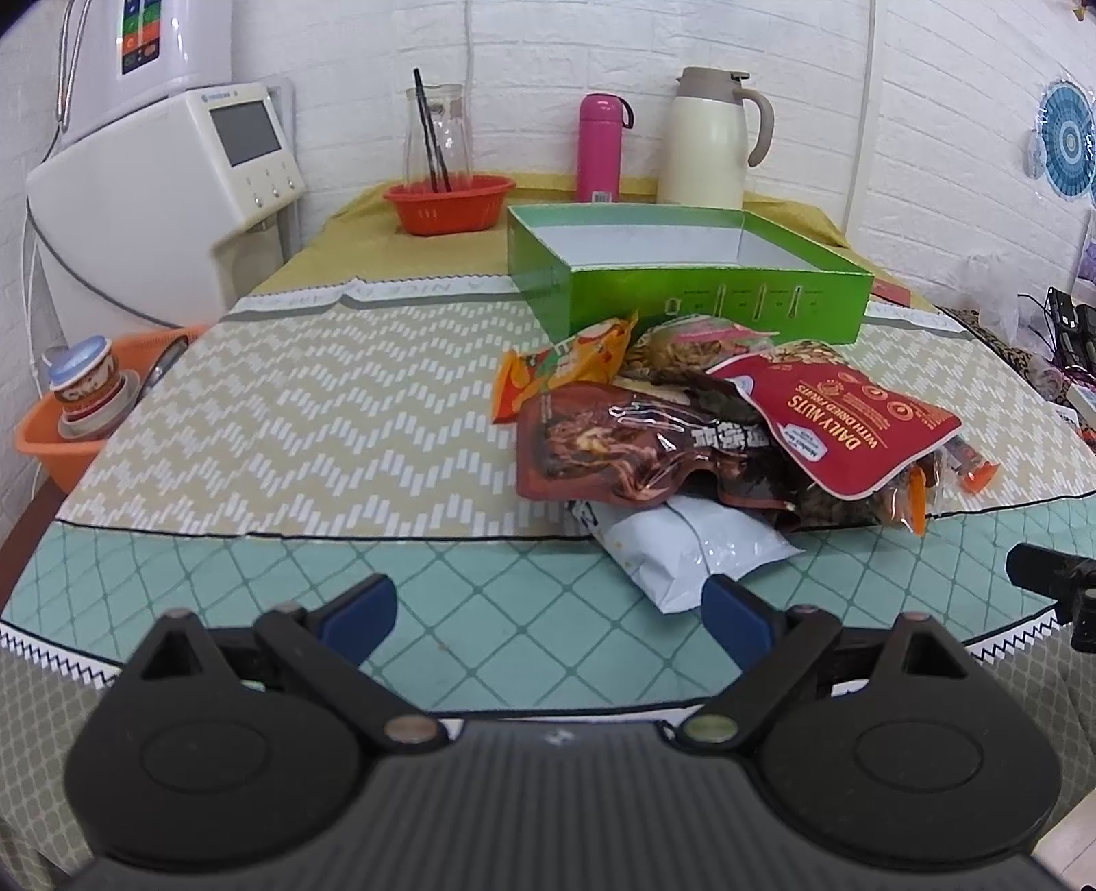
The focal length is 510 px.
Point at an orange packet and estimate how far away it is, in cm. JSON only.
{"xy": [562, 371], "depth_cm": 28.8}
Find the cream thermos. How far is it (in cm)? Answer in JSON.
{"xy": [713, 138], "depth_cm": 59.1}
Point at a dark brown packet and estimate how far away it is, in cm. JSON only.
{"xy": [617, 446], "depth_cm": 22.1}
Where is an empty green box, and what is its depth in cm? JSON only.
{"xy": [686, 275], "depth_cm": 31.9}
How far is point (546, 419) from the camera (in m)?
0.244
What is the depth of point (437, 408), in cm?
30.1
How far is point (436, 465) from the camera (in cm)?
26.1
